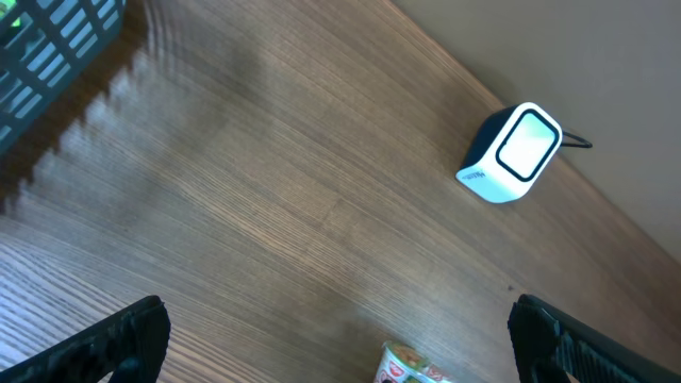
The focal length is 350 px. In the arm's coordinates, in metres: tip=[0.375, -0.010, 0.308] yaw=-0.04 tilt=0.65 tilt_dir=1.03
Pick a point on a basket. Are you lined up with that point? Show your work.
Basket: at (57, 32)
Where the gripper would land, going straight down: (241, 247)
Gap right in the picture: about -0.154 m
Gap up in the picture: about 0.173 m
Picture right, in the arm's axes = (cos(yaw), sin(yaw)) = (cos(-0.04), sin(-0.04)) = (0.999, -0.040)
Picture up, in the arm's axes = (-sin(yaw), cos(yaw)) = (0.040, 0.999)
Move = gap right * picture right + gap up * picture up = -0.154 * (0.999, -0.040) + 0.173 * (0.040, 0.999) = (-0.147, 0.179) m
Goal = tip + move = (0.375, -0.010) + (-0.147, 0.179) = (0.228, 0.169) m
Length of the move = sqrt((-0.147)^2 + 0.179^2) = 0.232 m
Lined up (within 0.02 m)? 0.232 >= 0.02, so no
